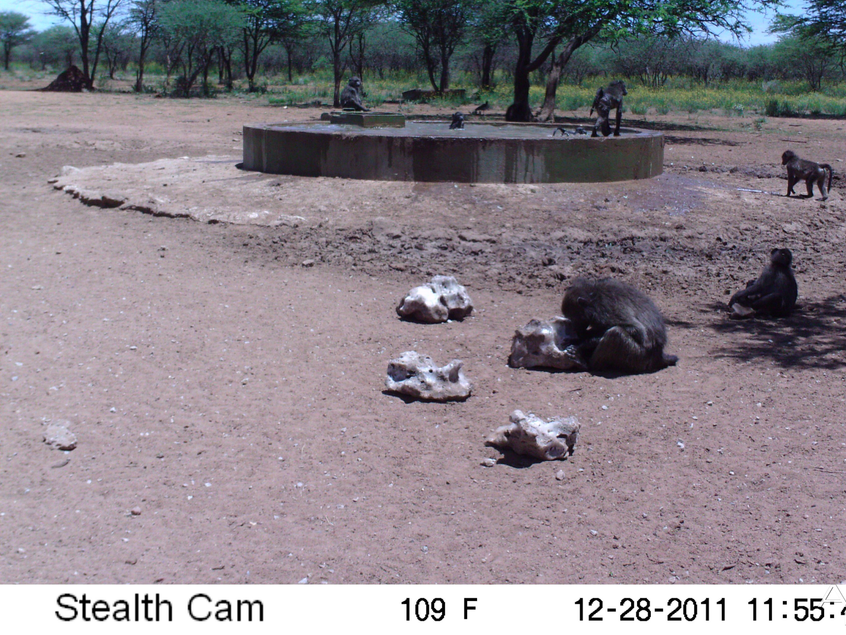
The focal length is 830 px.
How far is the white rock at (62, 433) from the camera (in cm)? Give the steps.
Endpoints: (43, 438), (76, 438)
Physical span ≈ 14.5 cm
Apparent span = 76 − 43 = 33 px
Depth = focal length × physical span / apparent span = 830 × 14.5 / 33 = 364.7 cm
